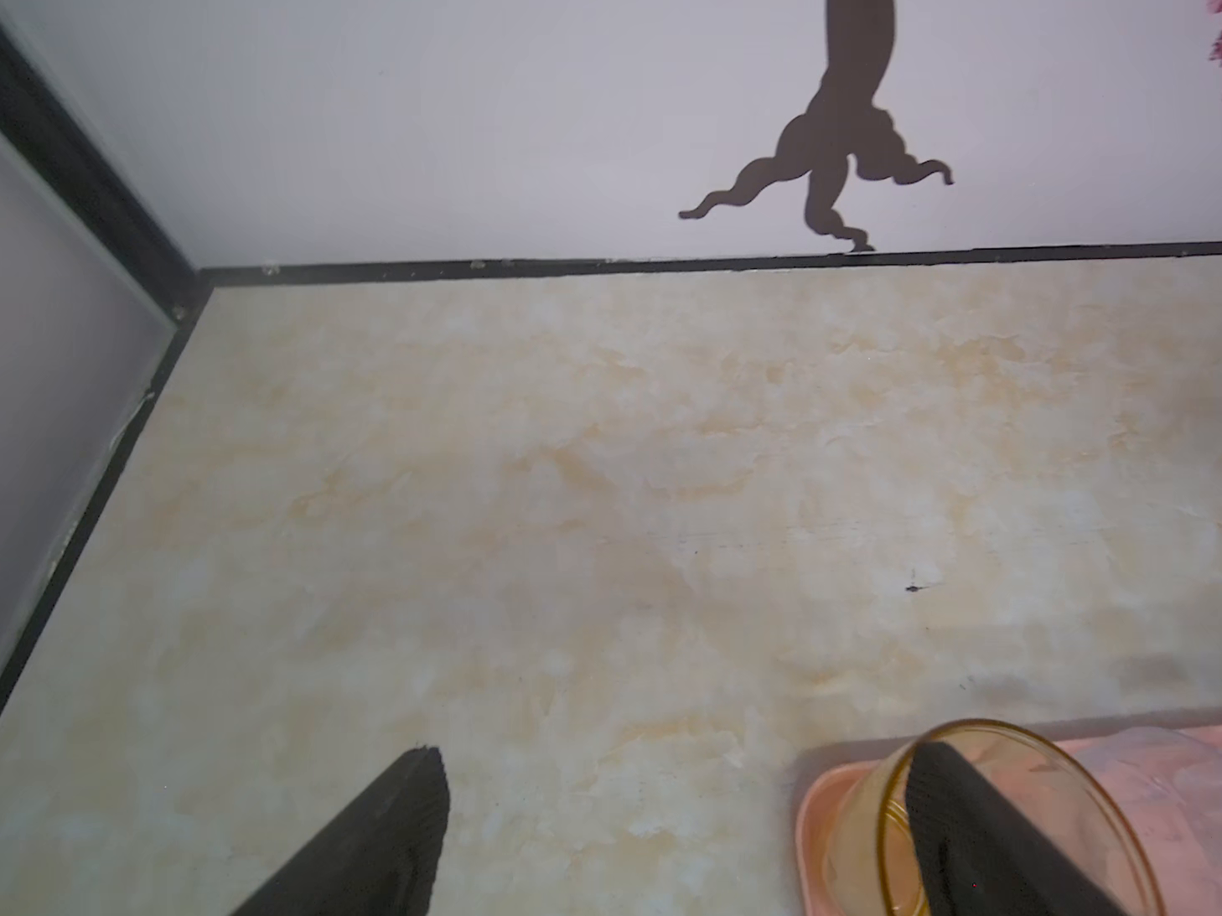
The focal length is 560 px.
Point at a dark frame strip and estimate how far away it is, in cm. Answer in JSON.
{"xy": [168, 283], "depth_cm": 49.9}
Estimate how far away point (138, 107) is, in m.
0.42
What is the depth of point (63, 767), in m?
0.30
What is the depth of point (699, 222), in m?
0.53
